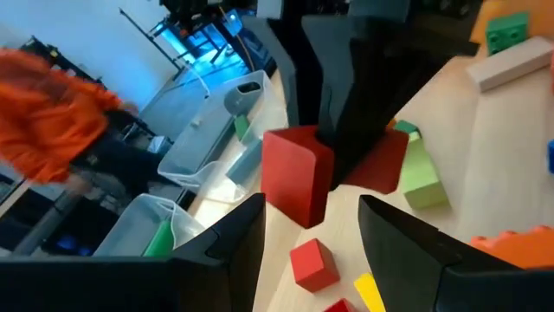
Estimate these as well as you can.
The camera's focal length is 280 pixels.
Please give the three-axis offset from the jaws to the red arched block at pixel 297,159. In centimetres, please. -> It needs 0 centimetres left, 2 centimetres up and 0 centimetres forward.
